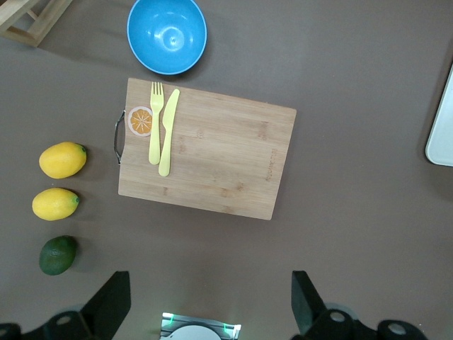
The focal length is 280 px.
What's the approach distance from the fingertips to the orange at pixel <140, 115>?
About 14.6 in.

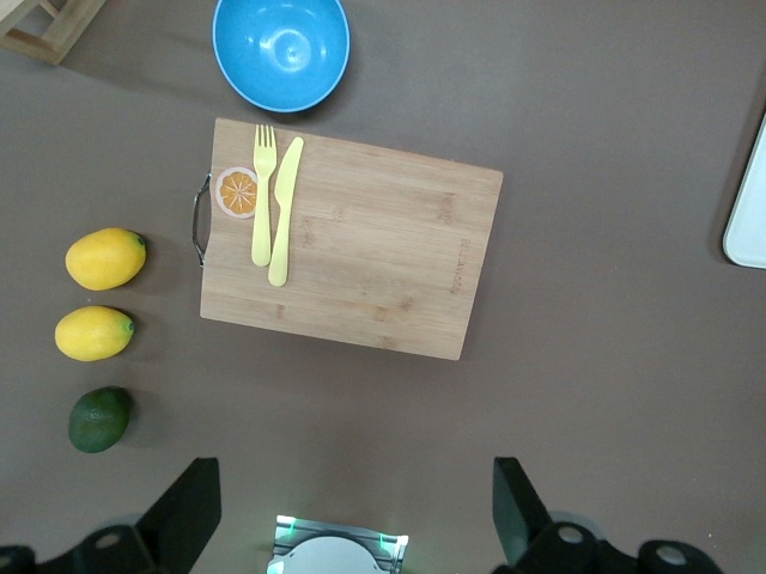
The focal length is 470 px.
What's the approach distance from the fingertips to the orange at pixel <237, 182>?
About 14.5 in.

